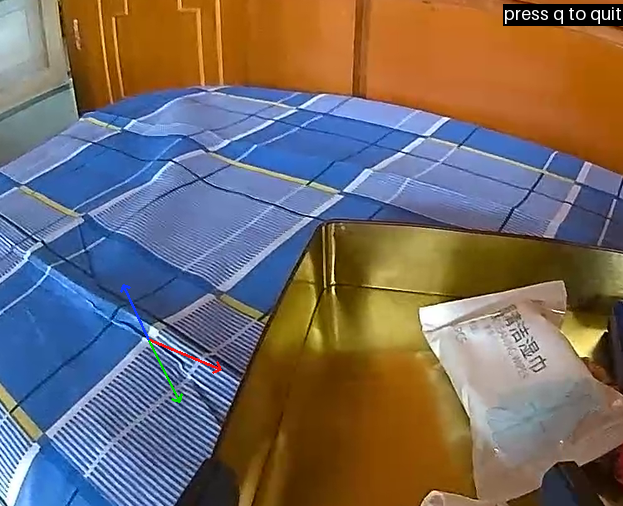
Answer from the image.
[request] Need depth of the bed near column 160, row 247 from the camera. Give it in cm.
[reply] About 38.2 cm.
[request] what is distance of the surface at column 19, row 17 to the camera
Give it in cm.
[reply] About 267.9 cm.
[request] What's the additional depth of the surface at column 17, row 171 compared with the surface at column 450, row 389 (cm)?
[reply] About 28.8 cm.
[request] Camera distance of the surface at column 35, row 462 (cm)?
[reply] About 23.1 cm.
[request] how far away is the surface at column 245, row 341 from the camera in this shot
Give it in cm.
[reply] About 29.6 cm.
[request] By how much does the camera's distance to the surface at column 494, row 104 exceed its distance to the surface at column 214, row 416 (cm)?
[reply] About 30.2 cm.
